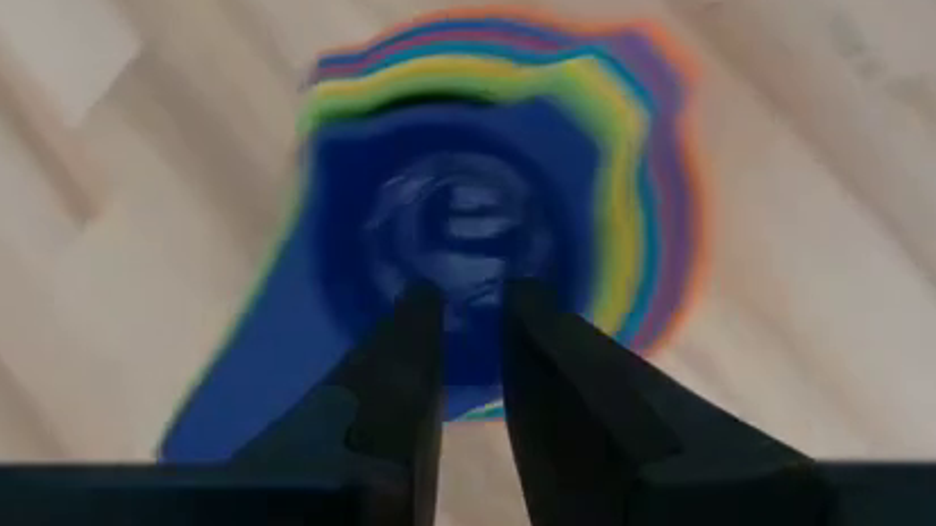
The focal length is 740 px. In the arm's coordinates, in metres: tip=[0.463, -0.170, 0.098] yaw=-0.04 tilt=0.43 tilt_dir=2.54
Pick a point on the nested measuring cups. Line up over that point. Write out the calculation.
Nested measuring cups: pixel (470, 225)
Where the gripper would land: (515, 268)
Offset right in the picture: about -0.008 m
Offset up in the picture: about 0.007 m
Picture right, in the arm's axes = (cos(yaw), sin(yaw)) = (cos(-0.04), sin(-0.04)) = (0.999, -0.040)
Picture up, in the arm's axes = (-sin(yaw), cos(yaw)) = (0.040, 0.999)
Move = offset right * picture right + offset up * picture up = -0.008 * (0.999, -0.040) + 0.007 * (0.040, 0.999) = (-0.008, 0.007) m
Target = tip + move = (0.463, -0.170) + (-0.008, 0.007) = (0.455, -0.163) m
Distance to move = sqrt((-0.008)^2 + 0.007^2) = 0.011 m
Lined up to begin with (within 0.02 m)? 0.011 < 0.02, so yes
